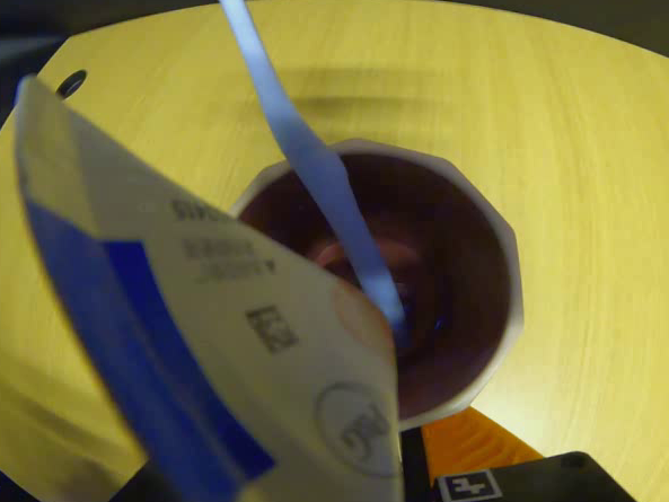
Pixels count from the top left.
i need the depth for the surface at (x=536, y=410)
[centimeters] 18.4
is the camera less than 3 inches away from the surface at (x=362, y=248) no
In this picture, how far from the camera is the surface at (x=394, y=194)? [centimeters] 10.9
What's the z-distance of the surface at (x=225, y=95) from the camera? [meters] 0.280
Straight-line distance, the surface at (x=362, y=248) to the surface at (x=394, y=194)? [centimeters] 2.2
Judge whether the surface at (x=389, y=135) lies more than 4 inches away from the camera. yes
